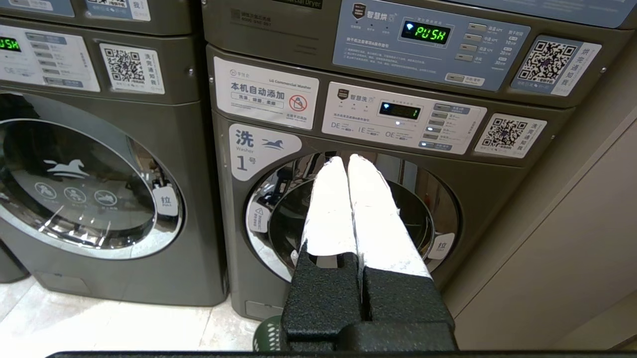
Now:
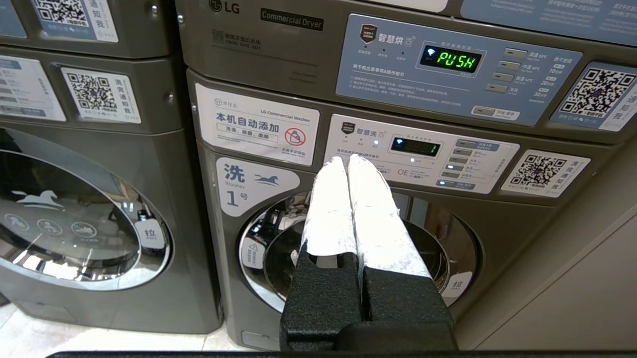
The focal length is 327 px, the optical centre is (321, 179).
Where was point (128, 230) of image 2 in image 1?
[145, 199]
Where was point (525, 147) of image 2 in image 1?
[491, 111]
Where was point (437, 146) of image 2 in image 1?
[418, 110]
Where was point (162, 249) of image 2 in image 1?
[175, 216]
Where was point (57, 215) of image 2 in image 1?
[83, 183]
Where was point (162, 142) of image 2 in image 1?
[182, 113]
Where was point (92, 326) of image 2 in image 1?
[105, 299]
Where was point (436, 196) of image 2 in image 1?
[419, 157]
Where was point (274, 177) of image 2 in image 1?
[280, 141]
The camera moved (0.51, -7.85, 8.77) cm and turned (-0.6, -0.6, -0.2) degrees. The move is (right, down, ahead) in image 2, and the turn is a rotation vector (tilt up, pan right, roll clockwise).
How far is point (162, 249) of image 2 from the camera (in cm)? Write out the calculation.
Match in image 1: (175, 216)
Lens distortion: small
Without the rotation = (175, 216) rotated by (0.6, 0.6, 0.2) degrees = (179, 212)
Parallax in y = 212 - 249 = -37 px
Pixels from centre = 212 - 179 = 33 px
Depth = (focal length * move down - pixels from centre * move ahead) / parallax = (327 * (-7.85) - 33 * 8.77) / (-37) = (-2566.95 - 289.41) / (-37) = -2856.36 / (-37) = 77.2 cm
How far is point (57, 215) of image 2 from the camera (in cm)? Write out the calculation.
Match in image 1: (83, 183)
Lens distortion: small
Without the rotation = (83, 183) rotated by (0.6, 0.6, 0.2) degrees = (88, 179)
Parallax in y = 179 - 215 = -36 px
Pixels from centre = 179 - 179 = 0 px
Depth = (focal length * move down - pixels from centre * move ahead) / parallax = (327 * (-7.85) - 0 * 8.77) / (-36) = (-2566.95 - 0) / (-36) = -2566.95 / (-36) = 71.3 cm
